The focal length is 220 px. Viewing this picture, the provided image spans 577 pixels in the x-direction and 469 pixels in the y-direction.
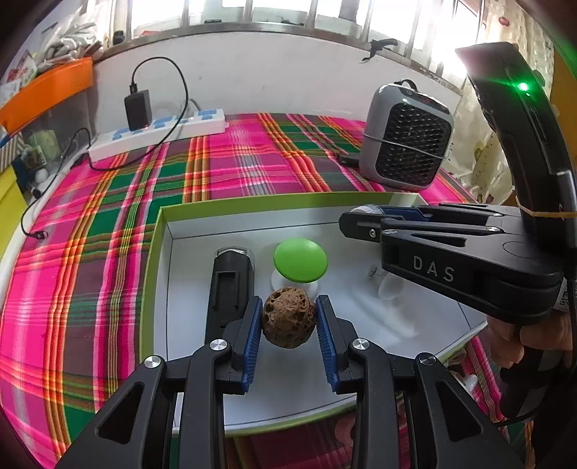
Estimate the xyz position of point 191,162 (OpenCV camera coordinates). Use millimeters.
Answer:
(-122, -105, 248)

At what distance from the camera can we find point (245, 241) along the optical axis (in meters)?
0.174

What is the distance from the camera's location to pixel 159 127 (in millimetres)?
277

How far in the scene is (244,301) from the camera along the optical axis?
4.69 inches

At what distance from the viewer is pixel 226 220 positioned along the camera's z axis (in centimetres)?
16.7

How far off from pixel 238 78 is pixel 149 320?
1.616 feet

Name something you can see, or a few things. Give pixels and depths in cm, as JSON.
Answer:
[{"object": "brown wrinkled walnut", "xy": [287, 318], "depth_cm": 9.9}]

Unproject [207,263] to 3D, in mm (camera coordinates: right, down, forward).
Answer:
(-59, 13, 157)

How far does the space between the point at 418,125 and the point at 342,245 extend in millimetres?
170

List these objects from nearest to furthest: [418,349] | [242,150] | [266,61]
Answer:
1. [418,349]
2. [242,150]
3. [266,61]

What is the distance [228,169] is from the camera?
244 mm

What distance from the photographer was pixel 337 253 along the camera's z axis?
17.7 cm

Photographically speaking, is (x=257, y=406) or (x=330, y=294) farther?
(x=330, y=294)

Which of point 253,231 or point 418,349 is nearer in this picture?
point 418,349

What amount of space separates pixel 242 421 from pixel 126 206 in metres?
0.223

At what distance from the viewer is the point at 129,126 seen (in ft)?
0.852

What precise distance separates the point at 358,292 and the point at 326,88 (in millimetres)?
488

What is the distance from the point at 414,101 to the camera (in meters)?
0.176
